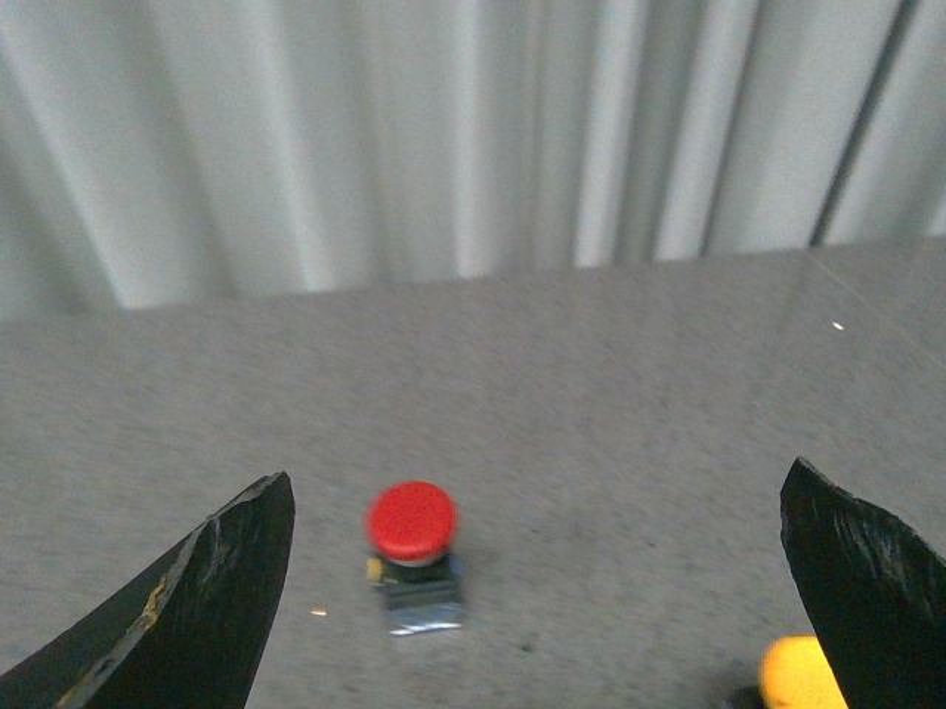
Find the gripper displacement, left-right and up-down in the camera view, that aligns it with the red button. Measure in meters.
0.035 left, then 0.109 down
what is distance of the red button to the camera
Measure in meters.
0.242
